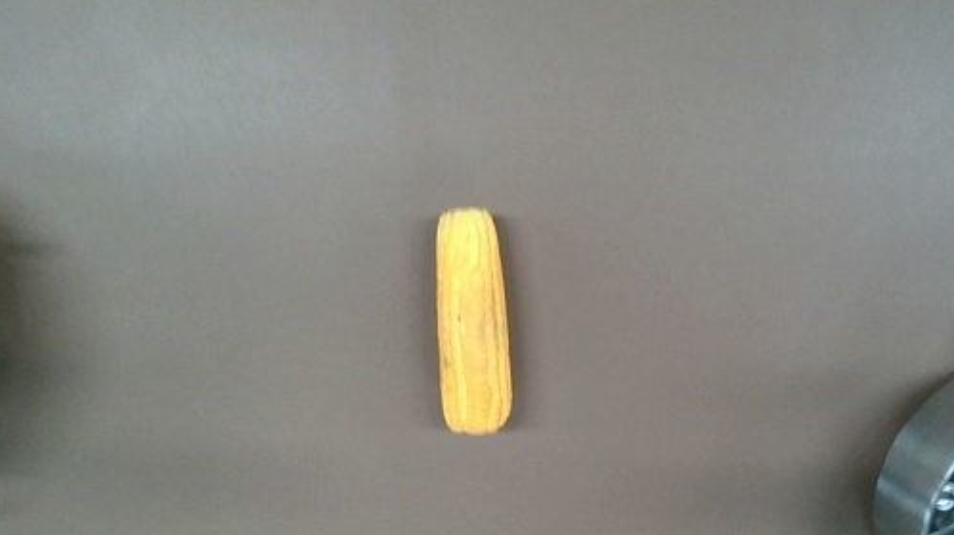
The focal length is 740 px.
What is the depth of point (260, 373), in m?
0.553
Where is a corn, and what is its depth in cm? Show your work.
Position in the image: (471, 323)
Endpoints: (465, 208), (480, 435)
Size in pixels = √((480 - 465)² + (435 - 208)²) = 227 px
Real size ≈ 15.6 cm
Depth = focal length × real size / size in pixels = 740 × 15.6 / 227 = 50.9 cm
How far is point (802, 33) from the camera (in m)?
0.488
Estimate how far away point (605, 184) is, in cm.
51.4
